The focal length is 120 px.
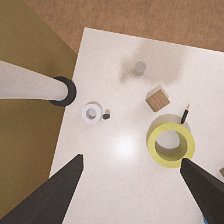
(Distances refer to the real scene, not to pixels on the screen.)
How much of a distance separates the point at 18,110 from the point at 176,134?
1.664ft

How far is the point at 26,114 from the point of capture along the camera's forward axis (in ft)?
1.449

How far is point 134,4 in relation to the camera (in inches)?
45.09

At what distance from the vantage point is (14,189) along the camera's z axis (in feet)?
1.575

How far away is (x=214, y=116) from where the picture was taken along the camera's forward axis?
0.291m

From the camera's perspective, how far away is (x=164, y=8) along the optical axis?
43.03 inches

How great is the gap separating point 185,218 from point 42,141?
60.6cm

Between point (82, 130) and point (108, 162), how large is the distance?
0.124m

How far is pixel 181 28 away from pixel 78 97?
1287 millimetres

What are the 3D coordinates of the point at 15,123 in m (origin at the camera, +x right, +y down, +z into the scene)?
(-0.322, 0.041, 0.411)

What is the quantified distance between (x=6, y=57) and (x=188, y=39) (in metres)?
1.363

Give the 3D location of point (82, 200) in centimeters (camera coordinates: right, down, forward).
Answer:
(-8.9, 27.4, 36.3)

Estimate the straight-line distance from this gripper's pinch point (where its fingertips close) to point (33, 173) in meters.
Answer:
0.637

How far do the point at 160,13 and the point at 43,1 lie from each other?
49.89 inches

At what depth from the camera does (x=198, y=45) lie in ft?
3.405

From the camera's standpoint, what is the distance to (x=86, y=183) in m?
0.361

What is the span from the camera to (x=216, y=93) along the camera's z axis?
290 millimetres

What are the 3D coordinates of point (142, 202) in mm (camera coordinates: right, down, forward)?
(90, 262, 329)

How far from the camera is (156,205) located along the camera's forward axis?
32.2 cm
